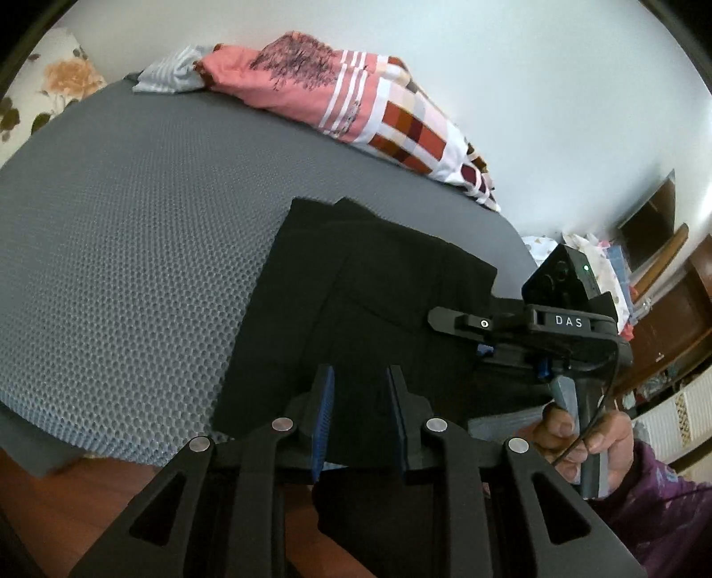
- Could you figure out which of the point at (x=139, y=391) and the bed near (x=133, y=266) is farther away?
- The bed near (x=133, y=266) is more distant.
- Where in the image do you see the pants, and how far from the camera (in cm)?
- (x=357, y=276), 20.7 cm
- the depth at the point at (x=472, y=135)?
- Its depth is about 64.1 cm.
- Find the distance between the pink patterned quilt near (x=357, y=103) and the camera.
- Estimated at 39.6 cm.
